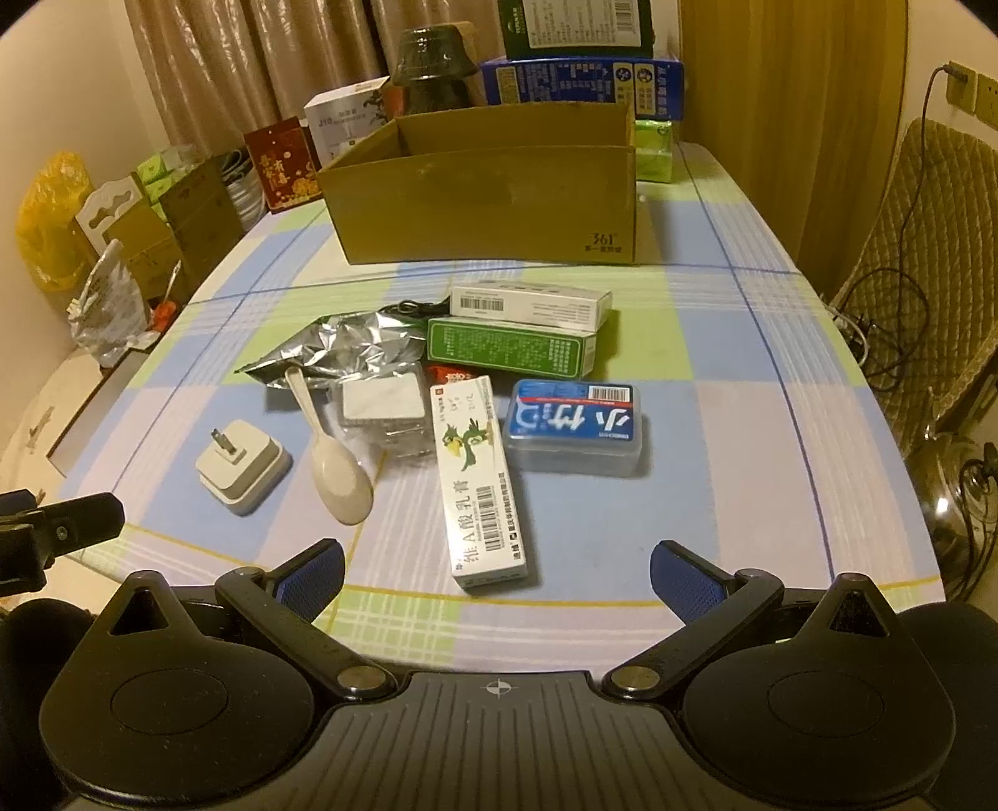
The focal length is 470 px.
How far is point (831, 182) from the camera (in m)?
0.678
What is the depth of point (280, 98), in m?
1.267
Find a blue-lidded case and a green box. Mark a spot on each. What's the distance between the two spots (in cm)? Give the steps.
Blue-lidded case: pixel (562, 426), depth ≈ 28.0 cm
Green box: pixel (493, 344), depth ≈ 31.9 cm
Offset across the image ≈ 7.1 cm
Depth offset = 31.9 − 28.0 = 3.9 cm
Distance = √(offset across the image² + depth offset²) = √(7.1² + 3.9²) = 8.1 cm
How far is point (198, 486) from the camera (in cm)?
32.8
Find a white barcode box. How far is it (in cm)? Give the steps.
Location: (479, 508)
Edges: (441, 488), (508, 475)
Size in pixels = √((508 − 441)² + (488 − 475)²) = 68 px
Actual size ≈ 3.8 cm
Depth = focal length × actual size / size in pixels = 470 × 3.8 / 68 = 26.3 cm
